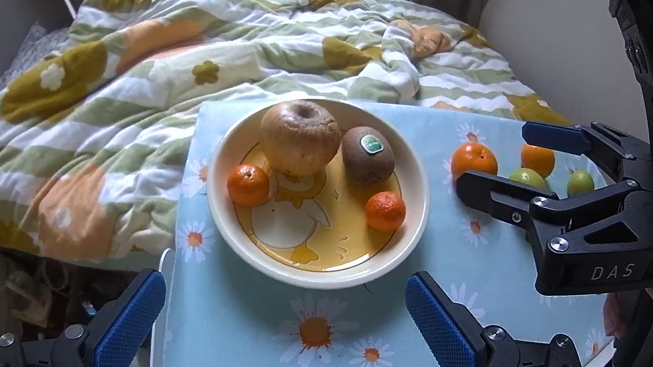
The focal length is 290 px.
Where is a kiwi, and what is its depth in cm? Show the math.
Location: (367, 152)
Endpoints: (342, 160), (391, 150)
Size in the image = sqrt((391 - 342)^2 + (160 - 150)^2) = 50 px
True size: about 4.7 cm
Distance = focal length * true size / size in the image = 290 * 4.7 / 50 = 27.3 cm
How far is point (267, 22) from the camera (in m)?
0.752
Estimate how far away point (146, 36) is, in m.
0.618
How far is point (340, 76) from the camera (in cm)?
66.3
